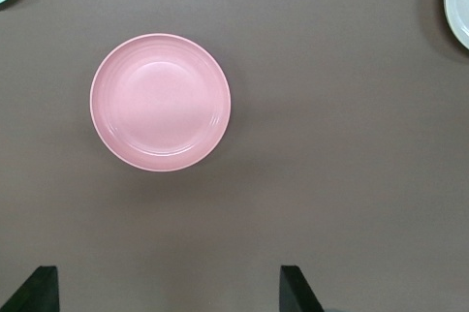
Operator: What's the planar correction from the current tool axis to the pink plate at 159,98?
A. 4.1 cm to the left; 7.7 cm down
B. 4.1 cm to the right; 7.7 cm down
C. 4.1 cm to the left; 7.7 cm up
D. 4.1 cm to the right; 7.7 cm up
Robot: C
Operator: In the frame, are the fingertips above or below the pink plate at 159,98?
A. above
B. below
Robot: B
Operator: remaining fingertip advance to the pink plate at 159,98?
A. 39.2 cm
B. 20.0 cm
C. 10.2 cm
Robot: A
